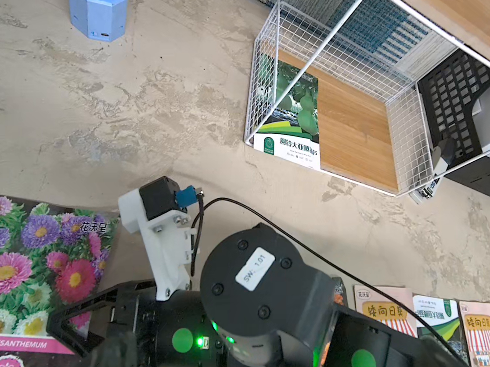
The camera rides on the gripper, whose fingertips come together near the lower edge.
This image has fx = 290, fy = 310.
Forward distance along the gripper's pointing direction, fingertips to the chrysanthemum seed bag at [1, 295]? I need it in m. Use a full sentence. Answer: The axial distance from the jaws to the chrysanthemum seed bag at [1, 295] is 0.116 m.
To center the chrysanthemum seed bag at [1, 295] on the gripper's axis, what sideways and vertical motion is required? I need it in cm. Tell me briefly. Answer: Move the gripper 22.2 cm left and 9.6 cm down.
